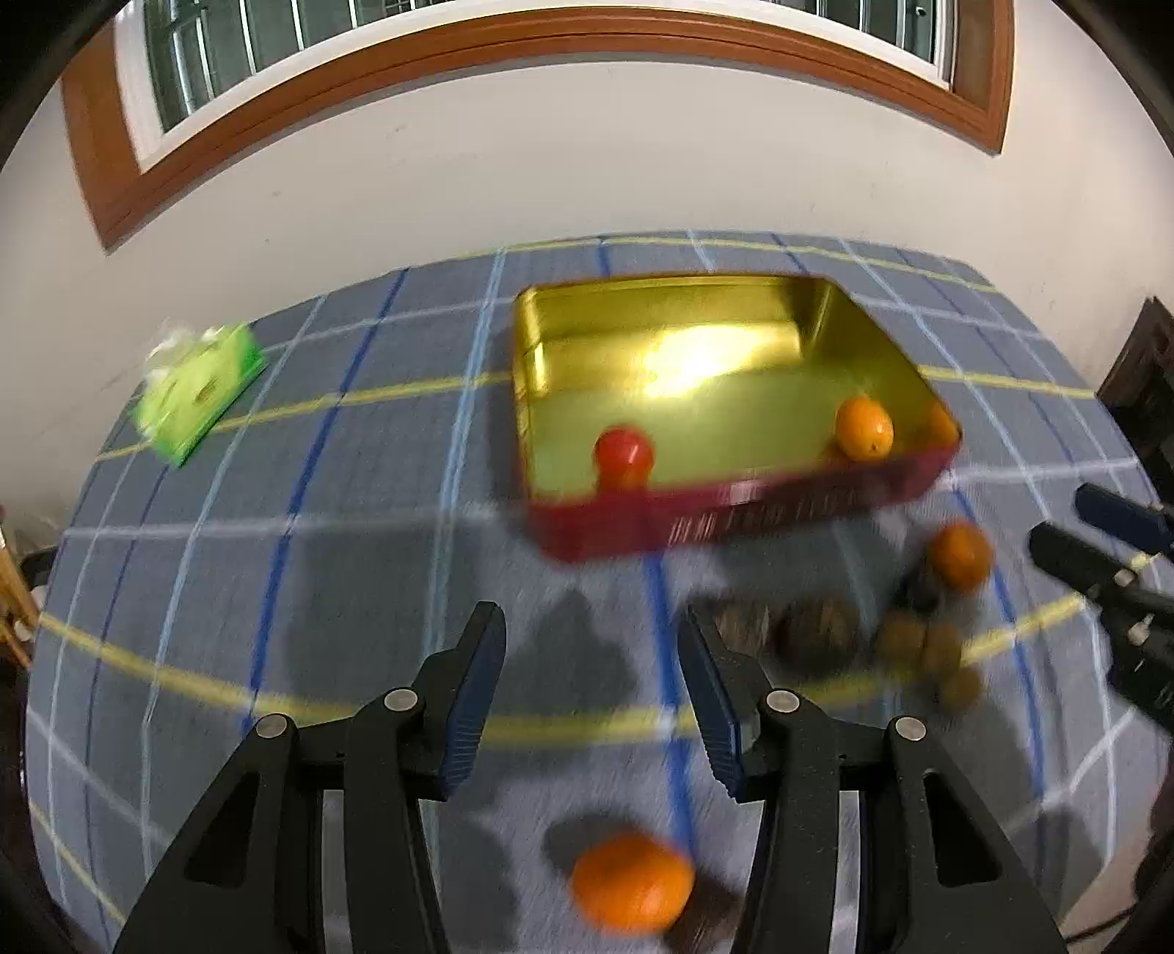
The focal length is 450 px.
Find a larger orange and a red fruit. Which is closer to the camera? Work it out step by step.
Larger orange: pixel (958, 556), depth ≈ 16.8 cm
Red fruit: pixel (624, 453), depth ≈ 21.4 cm
Comparison: 16.8 < 21.4
Closer to the camera: larger orange
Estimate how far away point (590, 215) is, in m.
0.515
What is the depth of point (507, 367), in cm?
29.9
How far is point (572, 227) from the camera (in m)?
0.525
